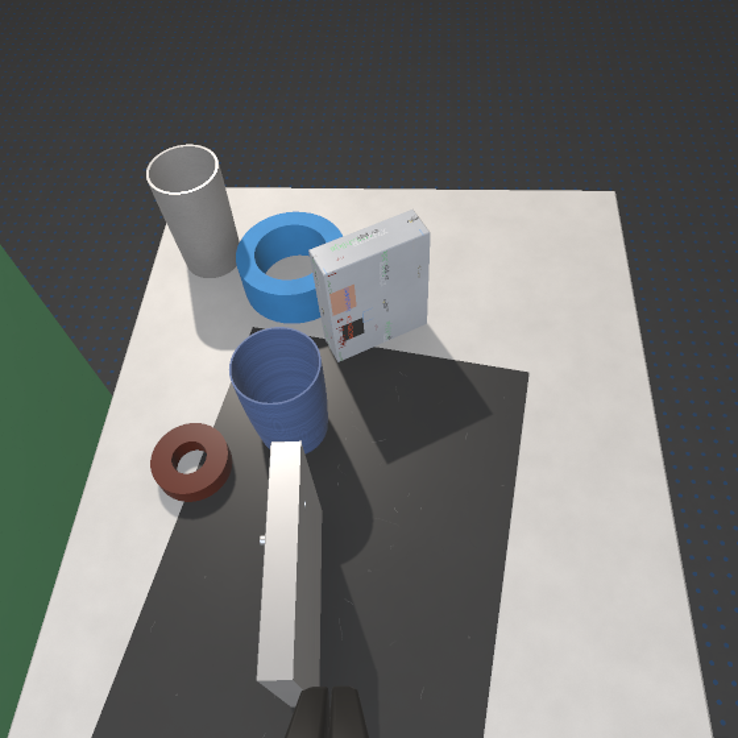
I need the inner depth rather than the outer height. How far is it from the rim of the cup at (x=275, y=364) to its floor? 101 millimeters.
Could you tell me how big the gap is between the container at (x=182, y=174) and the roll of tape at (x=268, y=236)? 15 millimeters.
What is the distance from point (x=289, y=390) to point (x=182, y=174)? 257 millimeters.
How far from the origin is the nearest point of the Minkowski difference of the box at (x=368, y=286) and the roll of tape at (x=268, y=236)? 28 millimeters.
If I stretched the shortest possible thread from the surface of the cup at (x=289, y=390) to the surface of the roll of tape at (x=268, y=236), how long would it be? 84 millimeters.
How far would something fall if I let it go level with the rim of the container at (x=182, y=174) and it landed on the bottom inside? 119 millimeters.
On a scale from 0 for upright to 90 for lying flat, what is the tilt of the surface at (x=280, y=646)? 90°.
